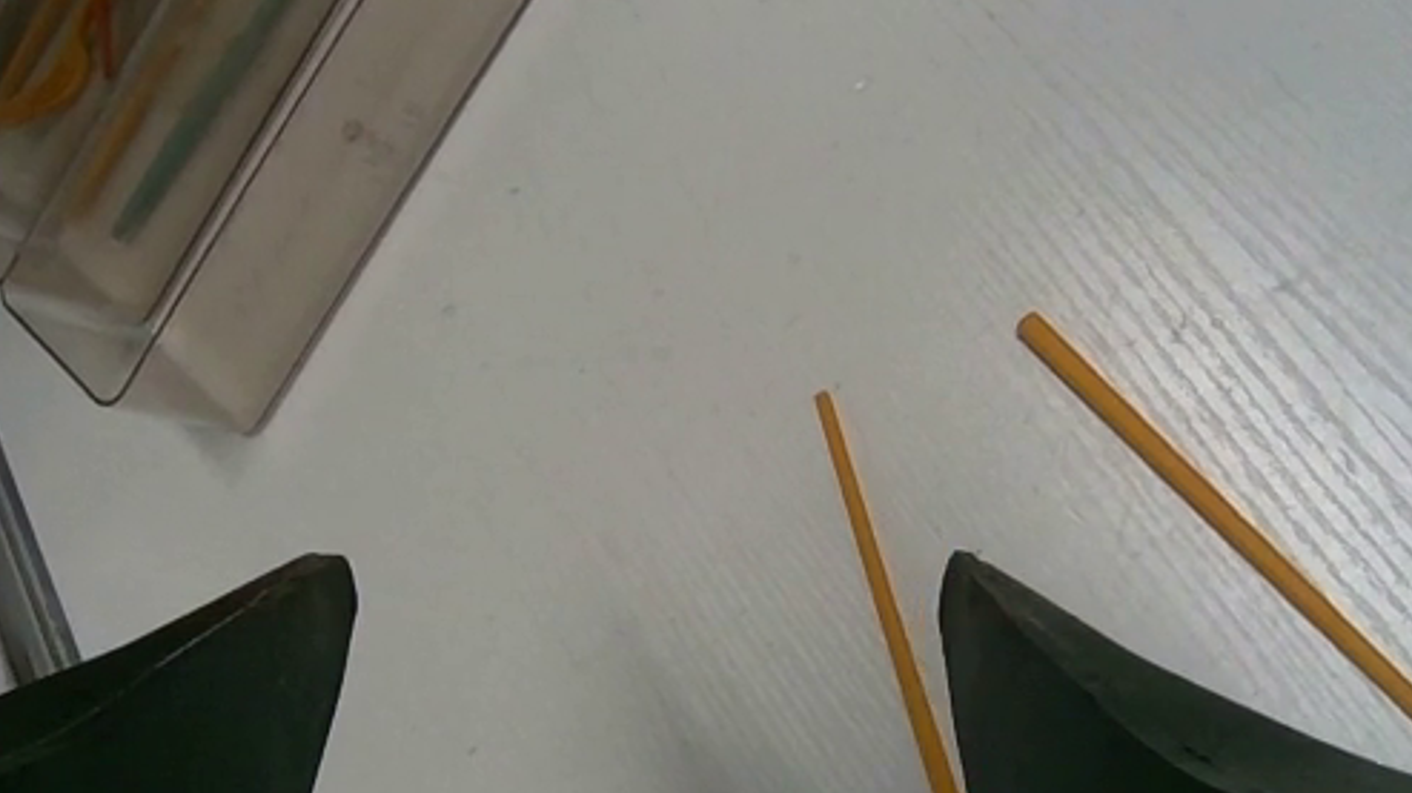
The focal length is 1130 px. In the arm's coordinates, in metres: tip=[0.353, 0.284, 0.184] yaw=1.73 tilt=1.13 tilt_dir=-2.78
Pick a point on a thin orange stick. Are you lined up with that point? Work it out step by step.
Thin orange stick: at (929, 742)
Going straight down, the gripper lands at: (912, 637)
Offset right in the image ≈ 0.004 m
Offset up in the image ≈ -0.028 m
Image right, in the arm's axes = (cos(yaw), sin(yaw)) = (cos(1.73), sin(1.73)) = (-0.159, 0.987)
Image up, in the arm's axes = (-sin(yaw), cos(yaw)) = (-0.987, -0.159)
Move = offset right · image right + offset up · image up = 0.004 · (-0.159, 0.987) + (-0.028) · (-0.987, -0.159) = (0.027, 0.008) m
Goal = tip + move = (0.353, 0.284) + (0.027, 0.008) = (0.380, 0.292) m
Length of the move = √(0.027² + 0.008²) = 0.028 m
Lined up (within 0.02 m)? 0.028 ≥ 0.02, so no
